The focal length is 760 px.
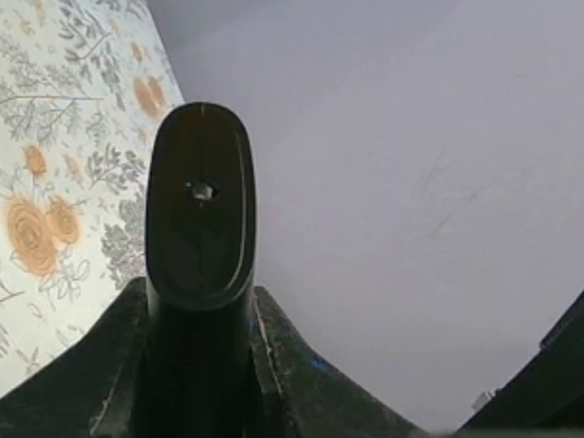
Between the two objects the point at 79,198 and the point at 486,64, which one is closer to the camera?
the point at 79,198

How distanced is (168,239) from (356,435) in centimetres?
3.4

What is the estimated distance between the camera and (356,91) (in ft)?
2.536

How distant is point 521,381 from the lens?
0.741ft

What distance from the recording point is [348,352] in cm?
79.0

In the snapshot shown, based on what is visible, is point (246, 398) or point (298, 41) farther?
point (298, 41)

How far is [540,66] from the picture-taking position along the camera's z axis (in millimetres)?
737

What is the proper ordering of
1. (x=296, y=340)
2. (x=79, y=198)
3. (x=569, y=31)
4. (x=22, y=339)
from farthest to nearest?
(x=569, y=31) → (x=79, y=198) → (x=22, y=339) → (x=296, y=340)

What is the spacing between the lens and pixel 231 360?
9.8 centimetres

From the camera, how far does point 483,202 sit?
75.5 centimetres

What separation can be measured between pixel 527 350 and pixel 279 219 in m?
0.273

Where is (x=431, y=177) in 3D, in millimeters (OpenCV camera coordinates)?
(136, -41, 763)

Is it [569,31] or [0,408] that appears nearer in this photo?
[0,408]

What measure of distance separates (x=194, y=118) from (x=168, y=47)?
73.5 cm

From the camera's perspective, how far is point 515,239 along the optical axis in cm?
75.1

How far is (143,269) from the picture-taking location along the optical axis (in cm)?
51.4

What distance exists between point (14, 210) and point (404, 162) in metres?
0.463

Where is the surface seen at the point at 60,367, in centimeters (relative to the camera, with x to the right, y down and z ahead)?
(-3.0, 1.9, 9.4)

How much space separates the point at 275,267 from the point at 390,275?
11.9 centimetres

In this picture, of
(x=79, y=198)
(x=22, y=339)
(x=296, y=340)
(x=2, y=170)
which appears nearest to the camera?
(x=296, y=340)

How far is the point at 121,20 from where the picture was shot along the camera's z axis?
0.667 meters

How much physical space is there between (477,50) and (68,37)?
40.3cm

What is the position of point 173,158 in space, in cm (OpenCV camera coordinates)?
(-1.6, -0.8, 10.2)
